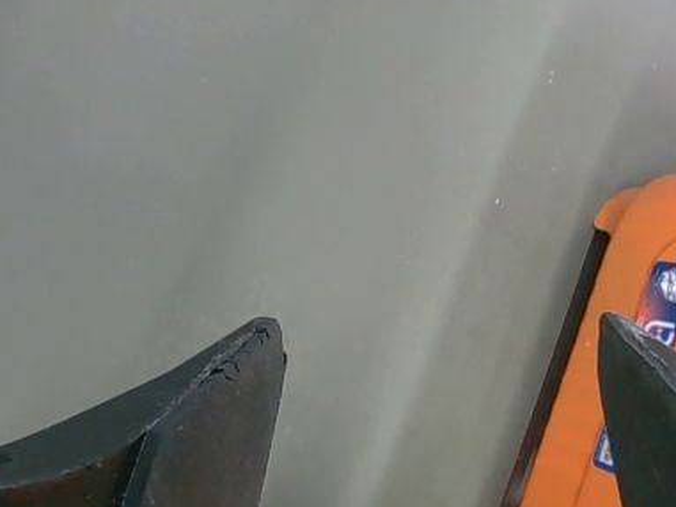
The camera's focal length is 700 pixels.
Q: Which one is closer up, the spot at (229, 394) or the spot at (453, 330)?
A: The nearer one is the spot at (229, 394).
Q: Which one is closer up, the spot at (625, 179) or the spot at (666, 293)?
A: The nearer one is the spot at (666, 293).
Q: In this image, is the spot at (380, 286) over 20 centimeters away from the camera?
A: Yes
Q: How much distance separates the camera from the spot at (451, 78)?
A: The camera is 36.4 centimeters from the spot at (451, 78).
Q: Need depth of the spot at (393, 413) from the camera.
A: Approximately 36.6 centimeters.
